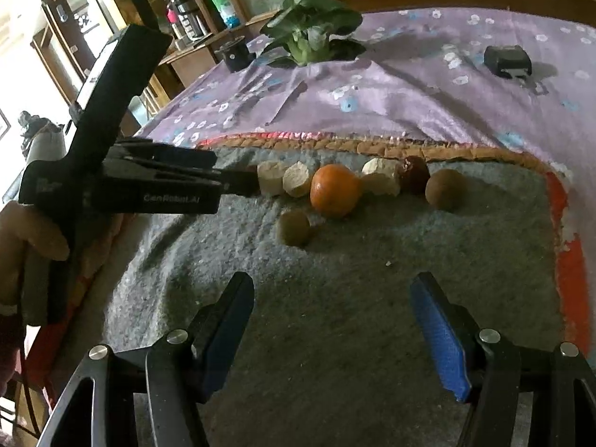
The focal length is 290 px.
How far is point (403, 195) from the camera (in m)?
0.19
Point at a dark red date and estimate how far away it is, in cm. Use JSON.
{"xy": [414, 172], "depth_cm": 17.5}
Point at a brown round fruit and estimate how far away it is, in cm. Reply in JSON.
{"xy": [444, 189], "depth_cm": 16.3}
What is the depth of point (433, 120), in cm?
22.7
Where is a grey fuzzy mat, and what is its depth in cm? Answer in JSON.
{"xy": [373, 284], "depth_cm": 15.7}
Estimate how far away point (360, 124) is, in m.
0.26
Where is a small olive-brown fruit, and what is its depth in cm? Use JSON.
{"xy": [295, 228], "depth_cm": 18.5}
